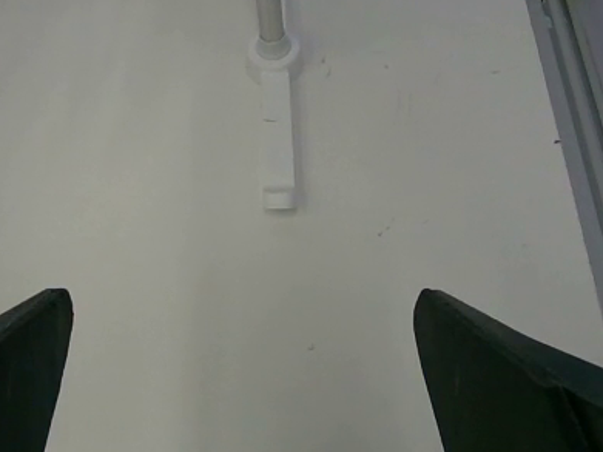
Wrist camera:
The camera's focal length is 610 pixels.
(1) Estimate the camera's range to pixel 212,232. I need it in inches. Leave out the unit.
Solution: 21.4
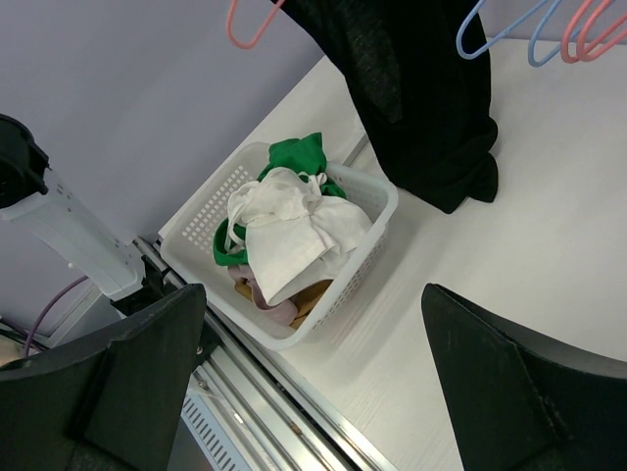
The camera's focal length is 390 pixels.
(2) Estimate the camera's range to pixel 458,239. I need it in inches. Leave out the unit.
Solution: 21.2
